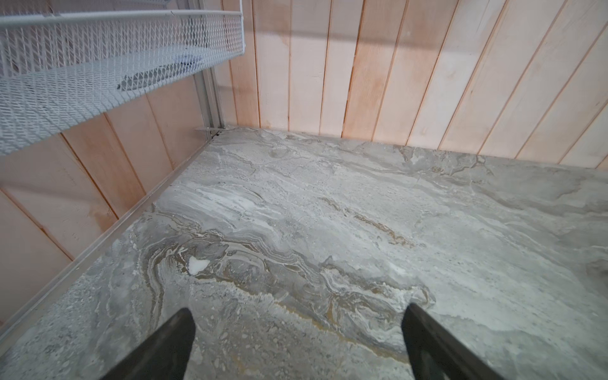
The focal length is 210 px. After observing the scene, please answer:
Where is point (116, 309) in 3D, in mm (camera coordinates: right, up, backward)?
(-154, -90, -181)

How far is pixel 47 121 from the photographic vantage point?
4.87 inches

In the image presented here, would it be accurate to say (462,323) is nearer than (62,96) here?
No

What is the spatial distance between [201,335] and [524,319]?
0.901ft

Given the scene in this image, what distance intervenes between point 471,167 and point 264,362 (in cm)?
41.0

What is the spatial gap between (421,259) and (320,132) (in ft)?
1.065

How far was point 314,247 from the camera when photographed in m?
0.233

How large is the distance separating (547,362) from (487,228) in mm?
135

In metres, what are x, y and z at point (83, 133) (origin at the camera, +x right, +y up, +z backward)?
(-0.256, 0.070, -0.255)

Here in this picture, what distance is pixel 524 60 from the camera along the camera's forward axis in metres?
0.347

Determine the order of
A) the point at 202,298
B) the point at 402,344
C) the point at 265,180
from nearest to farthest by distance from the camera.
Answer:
the point at 402,344
the point at 202,298
the point at 265,180

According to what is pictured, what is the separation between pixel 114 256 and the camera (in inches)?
8.59

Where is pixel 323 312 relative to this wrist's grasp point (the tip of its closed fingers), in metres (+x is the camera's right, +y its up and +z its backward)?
(0.023, -0.043, -0.090)

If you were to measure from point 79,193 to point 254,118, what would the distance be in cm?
32.3

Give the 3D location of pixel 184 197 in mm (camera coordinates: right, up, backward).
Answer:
(-151, -3, -284)

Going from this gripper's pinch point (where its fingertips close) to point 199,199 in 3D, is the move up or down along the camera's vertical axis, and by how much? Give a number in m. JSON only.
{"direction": "up", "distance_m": 0.046}

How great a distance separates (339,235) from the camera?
0.806ft

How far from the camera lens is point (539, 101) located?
37.3 cm

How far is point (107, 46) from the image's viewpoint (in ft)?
0.455

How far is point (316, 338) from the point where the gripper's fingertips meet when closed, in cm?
9.5

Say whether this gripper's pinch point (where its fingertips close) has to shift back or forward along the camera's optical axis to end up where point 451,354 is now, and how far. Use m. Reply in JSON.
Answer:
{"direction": "back", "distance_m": 0.029}

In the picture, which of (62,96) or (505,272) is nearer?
(62,96)

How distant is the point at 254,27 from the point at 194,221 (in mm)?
346

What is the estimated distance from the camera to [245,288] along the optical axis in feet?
0.648

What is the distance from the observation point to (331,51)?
389mm

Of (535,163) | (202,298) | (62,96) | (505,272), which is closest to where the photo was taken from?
(62,96)
